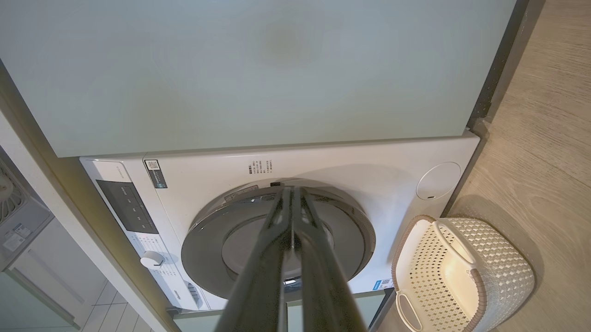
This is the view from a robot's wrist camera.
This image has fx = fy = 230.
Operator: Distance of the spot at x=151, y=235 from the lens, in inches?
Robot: 20 inches
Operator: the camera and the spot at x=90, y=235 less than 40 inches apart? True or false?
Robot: True
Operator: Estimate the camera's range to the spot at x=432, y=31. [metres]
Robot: 0.34 metres
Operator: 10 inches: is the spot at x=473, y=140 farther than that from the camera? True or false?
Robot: True
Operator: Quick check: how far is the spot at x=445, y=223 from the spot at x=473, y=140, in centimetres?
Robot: 19 centimetres
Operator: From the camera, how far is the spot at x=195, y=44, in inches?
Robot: 12 inches
